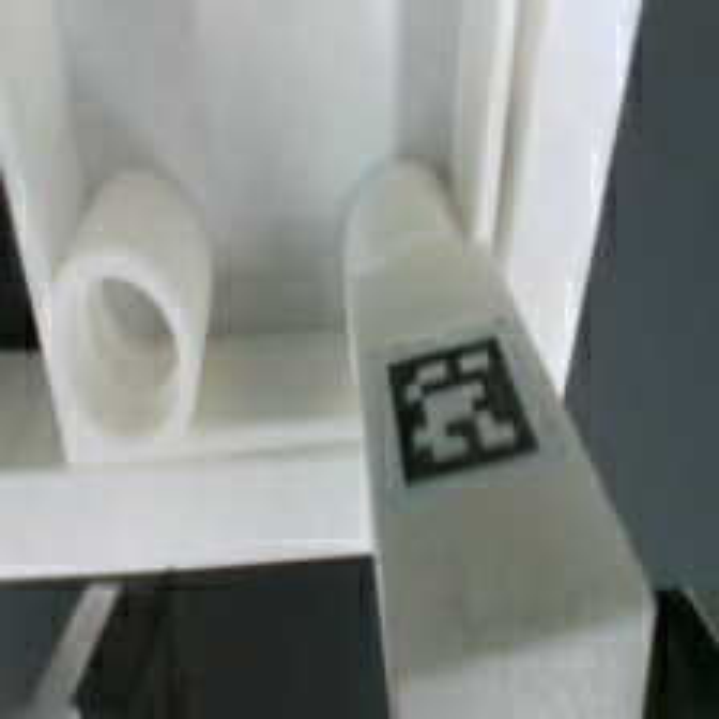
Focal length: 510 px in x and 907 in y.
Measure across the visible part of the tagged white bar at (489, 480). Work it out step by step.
True span ≈ 3.1 cm
Edges: (374, 493), (591, 470)
Apparent span = √((591 - 374)² + (493 - 470)²) = 218 px
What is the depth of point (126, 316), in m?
0.135
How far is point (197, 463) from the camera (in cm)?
12.6
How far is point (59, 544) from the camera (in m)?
0.127
